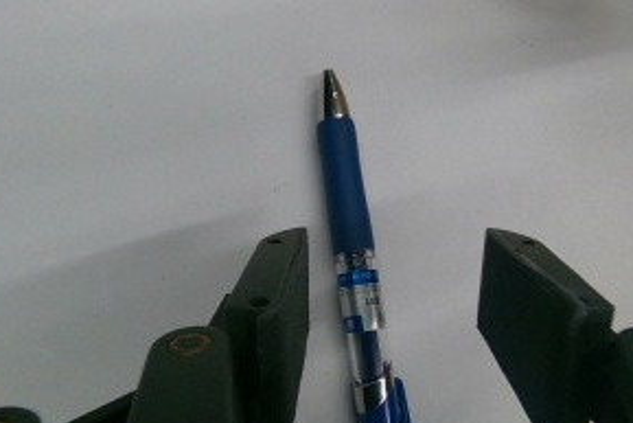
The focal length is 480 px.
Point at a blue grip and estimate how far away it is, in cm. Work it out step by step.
Location: (349, 215)
Edge pixels: (335, 120), (354, 250)
Span in pixels = sqrt((354 - 335)**2 + (250 - 120)**2) = 131 px
True span ~ 3.7 cm
Depth = focal length * true span / span in pixels = 480 * 3.7 / 131 = 13.6 cm
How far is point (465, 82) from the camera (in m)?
0.164
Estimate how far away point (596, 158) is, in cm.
18.0
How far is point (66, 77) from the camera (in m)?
0.121
